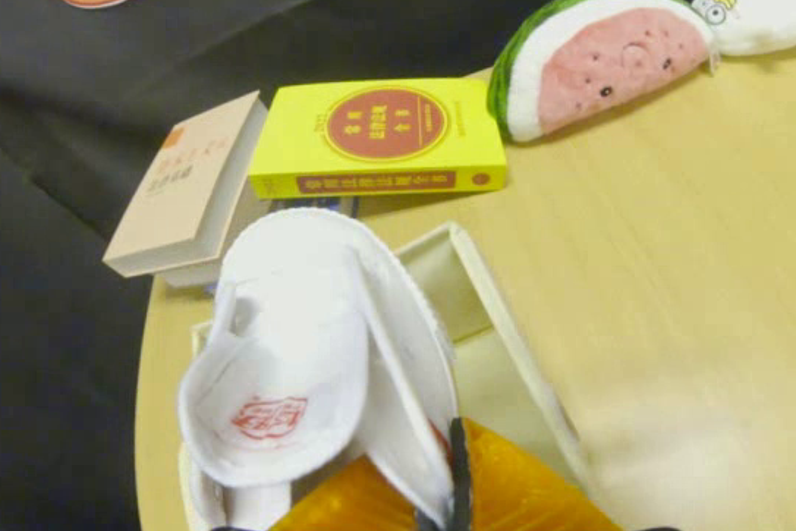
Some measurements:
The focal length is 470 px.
Name the side of the yellow book seen at (392, 135) where the watermelon plush seen at (613, 40) isn't, left or right.
Answer:
left
Would turning the camera left reduce the error in centring the watermelon plush seen at (613, 40)?
Answer:
no
If something is placed just left of the tan book seen at (189, 211) in the picture, is it on the side of the tan book seen at (189, 211) that faces the small white plush seen at (757, 6)?
Answer:
no
Suppose the picture is spun 180°: on which side of the yellow book seen at (392, 135) does the small white plush seen at (757, 6) land, left or right?
Answer:
left
